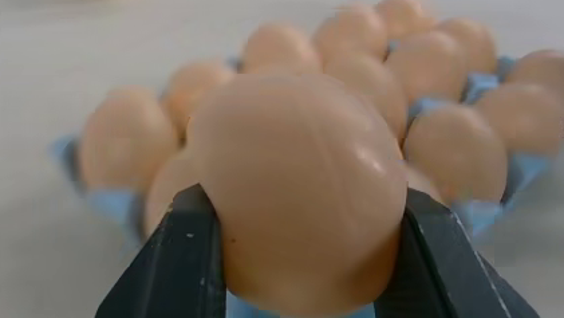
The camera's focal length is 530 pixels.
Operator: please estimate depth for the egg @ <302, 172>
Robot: 3 inches
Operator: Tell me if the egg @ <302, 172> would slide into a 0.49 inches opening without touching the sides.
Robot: nope
